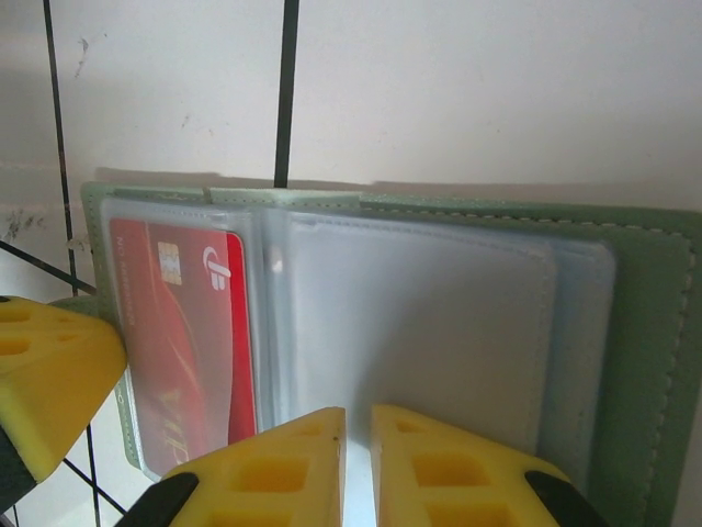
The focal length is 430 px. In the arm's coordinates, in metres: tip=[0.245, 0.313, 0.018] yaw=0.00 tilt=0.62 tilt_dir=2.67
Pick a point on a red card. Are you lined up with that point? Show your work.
Red card: at (188, 331)
Where the gripper would land if lowered vertically: (366, 422)
Offset right in the image ≈ -0.055 m
Offset up in the image ≈ 0.013 m
Image right, in the arm's axes = (cos(yaw), sin(yaw)) = (cos(0.00), sin(0.00)) = (1.000, 0.000)
Image up, in the arm's axes = (-sin(yaw), cos(yaw)) = (0.000, 1.000)
Move = offset right × image right + offset up × image up = -0.055 × (1.000, 0.000) + 0.013 × (0.000, 1.000) = (-0.055, 0.013) m
New position = tip + move = (0.245, 0.313) + (-0.055, 0.013) = (0.190, 0.326) m
Length of the move = √((-0.055)² + 0.013²) = 0.057 m
Lined up (within 0.02 m)? 0.057 ≥ 0.02, so no
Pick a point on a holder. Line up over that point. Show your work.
Holder: at (658, 331)
Where the gripper would land if lowered vertically: (366, 422)
Offset right in the image ≈ 0.050 m
Offset up in the image ≈ 0.029 m
Image right, in the arm's axes = (cos(yaw), sin(yaw)) = (cos(0.00), sin(0.00)) = (1.000, 0.000)
Image up, in the arm's axes = (-sin(yaw), cos(yaw)) = (0.000, 1.000)
Move = offset right × image right + offset up × image up = 0.050 × (1.000, 0.000) + 0.029 × (0.000, 1.000) = (0.050, 0.029) m
New position = tip + move = (0.245, 0.313) + (0.050, 0.029) = (0.295, 0.342) m
Length of the move = √(0.050² + 0.029²) = 0.058 m
Already lined up (within 0.02 m)? 0.058 ≥ 0.02, so no
